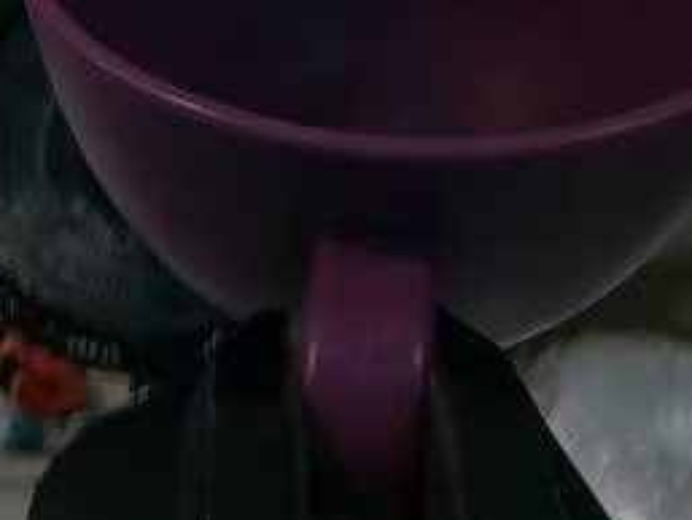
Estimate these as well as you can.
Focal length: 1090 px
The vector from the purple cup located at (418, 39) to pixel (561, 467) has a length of 10.0 cm.
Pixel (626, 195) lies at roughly 10.4 cm from the camera.
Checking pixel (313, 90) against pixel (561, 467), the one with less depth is pixel (561, 467).
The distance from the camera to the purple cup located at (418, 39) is 16.8 cm.
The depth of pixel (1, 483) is 109.7 cm.
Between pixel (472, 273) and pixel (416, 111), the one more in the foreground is pixel (472, 273).
